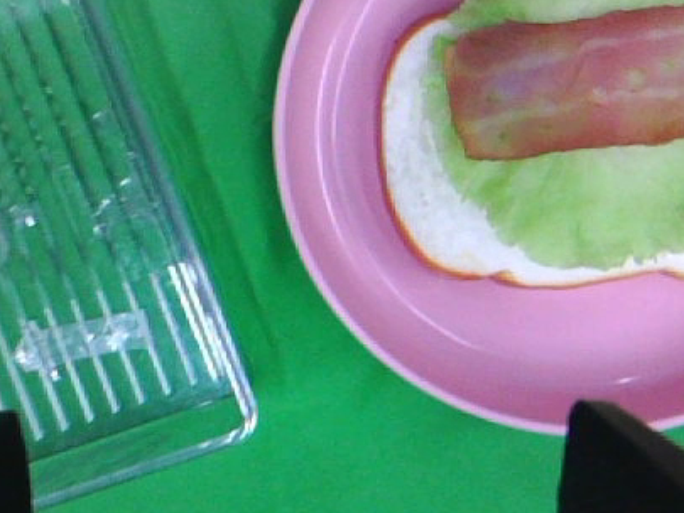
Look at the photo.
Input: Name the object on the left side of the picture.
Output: It is a clear plastic tray with ridges.
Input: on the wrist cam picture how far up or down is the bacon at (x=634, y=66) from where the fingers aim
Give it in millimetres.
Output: up 30
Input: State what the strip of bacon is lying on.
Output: The bacon is lying on green lettuce on top of a slice of bread.
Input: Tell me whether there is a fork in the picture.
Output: No, there is no fork in view.
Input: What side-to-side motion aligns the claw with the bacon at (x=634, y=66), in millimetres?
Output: right 114
